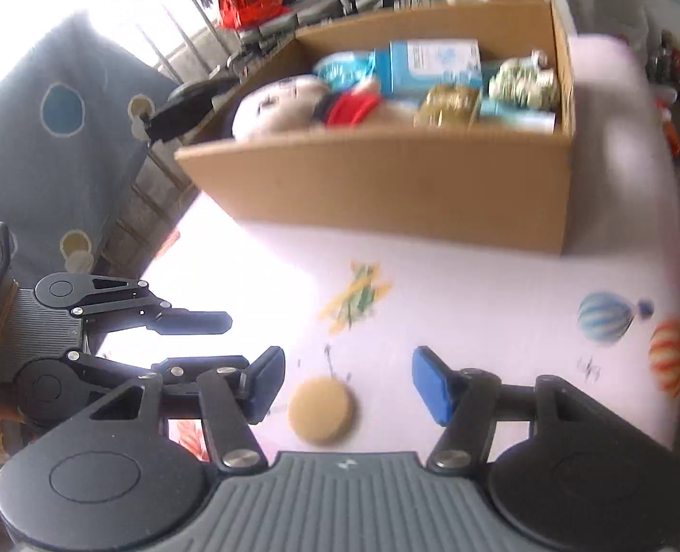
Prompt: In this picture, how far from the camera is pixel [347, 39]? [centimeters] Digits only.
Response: 42.2

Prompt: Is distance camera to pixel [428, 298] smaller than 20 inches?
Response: yes

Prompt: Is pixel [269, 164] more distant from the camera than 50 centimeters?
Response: no

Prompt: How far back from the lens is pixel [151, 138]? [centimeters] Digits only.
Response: 90.3

